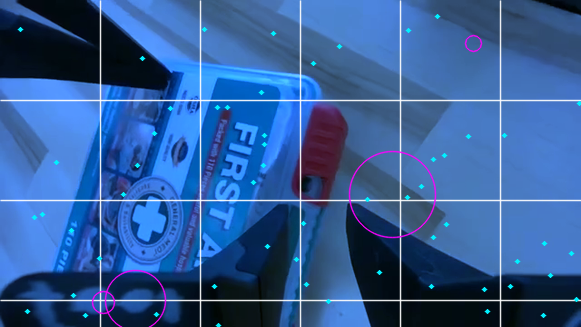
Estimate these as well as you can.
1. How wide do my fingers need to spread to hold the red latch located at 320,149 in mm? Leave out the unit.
16
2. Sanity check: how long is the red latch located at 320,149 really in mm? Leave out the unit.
38
